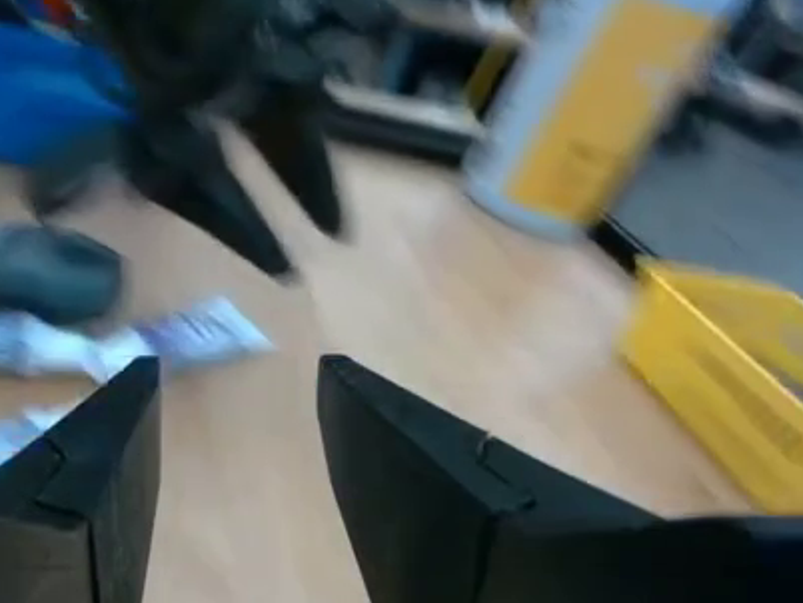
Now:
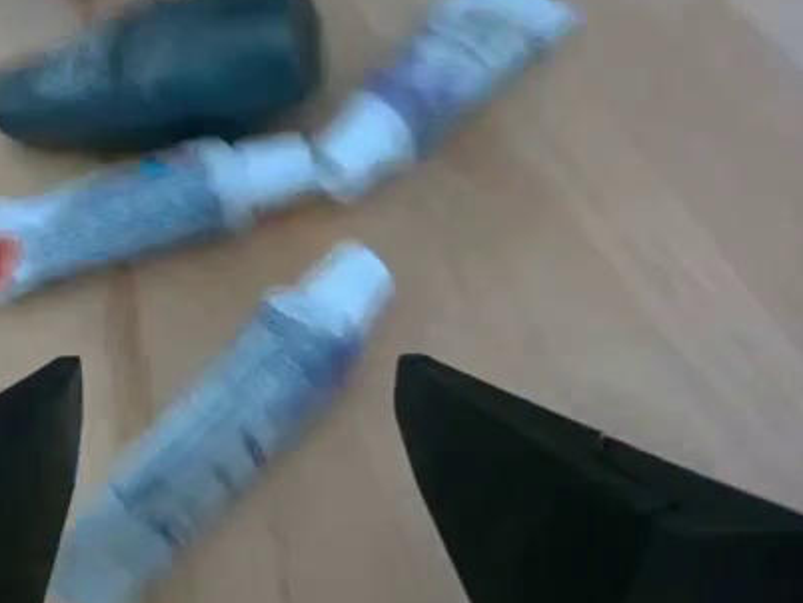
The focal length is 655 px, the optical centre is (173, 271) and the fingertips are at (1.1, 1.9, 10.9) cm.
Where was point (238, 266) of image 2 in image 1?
[16, 390]
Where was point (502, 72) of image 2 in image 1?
[218, 353]
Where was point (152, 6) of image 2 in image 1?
[39, 230]
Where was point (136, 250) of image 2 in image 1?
out of view
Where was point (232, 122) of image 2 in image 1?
[53, 313]
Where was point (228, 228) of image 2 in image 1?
[21, 369]
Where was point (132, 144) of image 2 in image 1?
out of view
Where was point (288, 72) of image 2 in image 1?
[97, 299]
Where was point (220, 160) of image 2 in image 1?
[37, 328]
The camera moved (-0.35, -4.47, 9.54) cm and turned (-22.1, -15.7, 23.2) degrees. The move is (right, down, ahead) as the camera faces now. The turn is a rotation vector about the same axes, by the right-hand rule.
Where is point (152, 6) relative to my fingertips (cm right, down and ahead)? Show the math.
Same point in image 1: (39, 230)
Lens distortion: small, but the shift is too small to rely on once the turn is undone
Estimated depth ≈ 19.2 cm
Right of the camera = (x − centre x) × depth ÷ focal length = (152 − 173) × 19.2 ÷ 655 = -0.6 cm
Down from the camera = (y − centre y) × depth ÷ focal length = (6 − 271) × 19.2 ÷ 655 = -7.8 cm
Offset = (right, down, depth) − fingertips = (-0.6, -7.8, 19.2) − (1.1, 1.9, 10.9) = (-1.7, -9.7, 8.3) cm
Between the fingers? no
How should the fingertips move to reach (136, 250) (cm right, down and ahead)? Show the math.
Same point in image 1: out of view, so can't triangulate
Estimated depth ≈ 18.3 cm
Right of the camera = (x − centre x) × depth ÷ focal length = (136 − 173) × 18.3 ÷ 655 = -1.0 cm
Down from the camera = (y − centre y) × depth ÷ focal length = (250 − 271) × 18.3 ÷ 655 = -0.6 cm
Offset = (right, down, depth) − fingertips = (-1.0, -0.6, 18.3) − (1.1, 1.9, 10.9) = (-2.1, -2.5, 7.4) cm
Between the fingers? no
